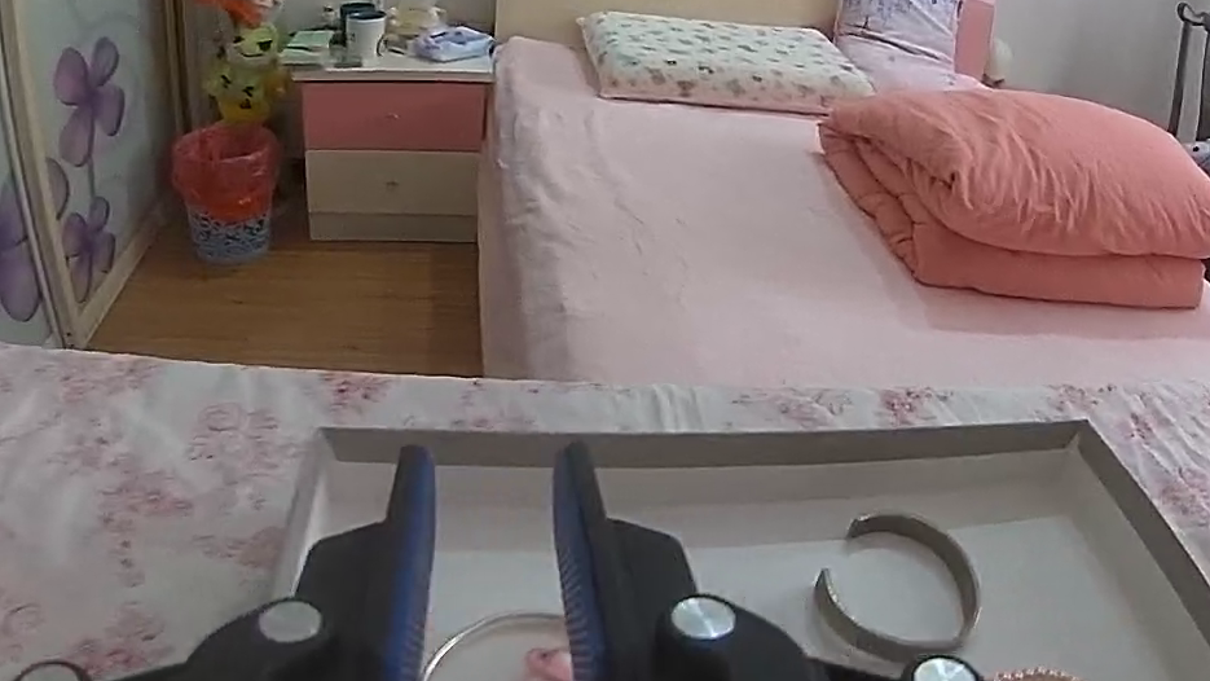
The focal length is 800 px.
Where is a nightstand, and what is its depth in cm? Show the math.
Position in the image: (392, 135)
Endpoints: (390, 239), (392, 55)
Apparent size = √((392 − 390)² + (239 − 55)²) = 184 px
Actual size ≈ 45.7 cm
Distance = focal length × actual size / apparent size = 800 × 45.7 / 184 = 198.7 cm
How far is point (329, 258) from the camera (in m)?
1.927
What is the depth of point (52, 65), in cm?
136.5
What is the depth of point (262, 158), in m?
1.809
